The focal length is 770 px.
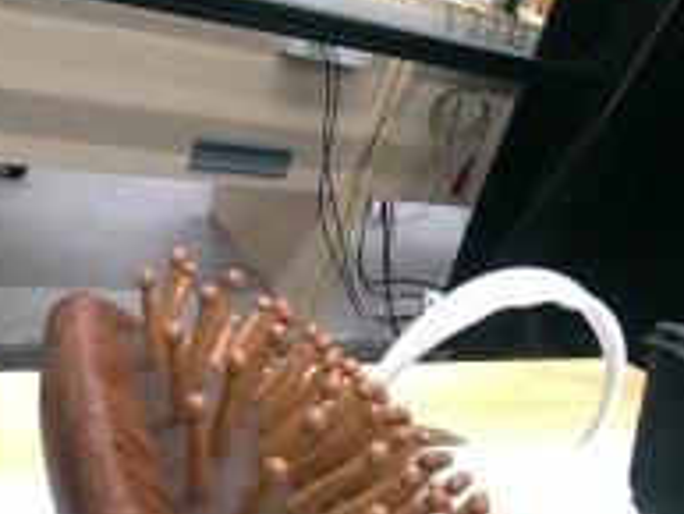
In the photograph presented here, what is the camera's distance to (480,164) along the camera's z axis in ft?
5.733

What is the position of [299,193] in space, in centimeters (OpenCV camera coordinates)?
(-10.2, -14.1, 173.8)

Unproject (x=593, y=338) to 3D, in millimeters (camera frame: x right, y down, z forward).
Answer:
(466, 158, 1540)

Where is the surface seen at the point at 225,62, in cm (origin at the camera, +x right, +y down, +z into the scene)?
(-20.8, -33.8, 135.0)

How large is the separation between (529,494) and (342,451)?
1.087ft

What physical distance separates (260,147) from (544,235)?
0.538 m

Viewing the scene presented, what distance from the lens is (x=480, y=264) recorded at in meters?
1.501

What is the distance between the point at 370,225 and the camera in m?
1.771

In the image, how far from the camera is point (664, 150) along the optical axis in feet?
4.589

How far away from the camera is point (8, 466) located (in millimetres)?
299

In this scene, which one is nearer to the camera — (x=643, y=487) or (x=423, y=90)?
(x=643, y=487)

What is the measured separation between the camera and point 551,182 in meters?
1.390

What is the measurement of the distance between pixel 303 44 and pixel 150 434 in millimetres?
1365

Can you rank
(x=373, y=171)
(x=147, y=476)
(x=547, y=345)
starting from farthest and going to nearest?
(x=373, y=171) > (x=547, y=345) > (x=147, y=476)

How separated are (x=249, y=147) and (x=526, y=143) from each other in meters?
0.493

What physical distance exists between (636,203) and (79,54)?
0.978 meters

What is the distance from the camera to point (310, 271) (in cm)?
173.4

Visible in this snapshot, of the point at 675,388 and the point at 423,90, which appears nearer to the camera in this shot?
the point at 675,388

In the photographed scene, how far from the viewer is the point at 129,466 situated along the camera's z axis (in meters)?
0.083

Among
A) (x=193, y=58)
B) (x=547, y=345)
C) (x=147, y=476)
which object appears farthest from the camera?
(x=547, y=345)

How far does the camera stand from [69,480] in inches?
3.05
